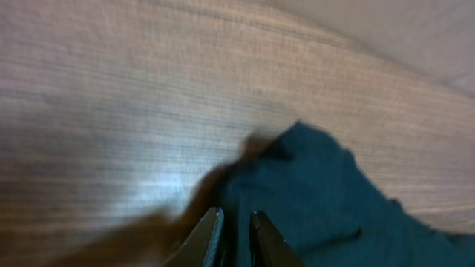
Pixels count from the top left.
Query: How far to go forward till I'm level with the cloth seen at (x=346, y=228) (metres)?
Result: Approximately 0.048 meters.
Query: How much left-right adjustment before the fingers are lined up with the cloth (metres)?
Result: Maybe 0.075 meters to the right.
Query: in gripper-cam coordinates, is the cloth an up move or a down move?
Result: I'd say down.
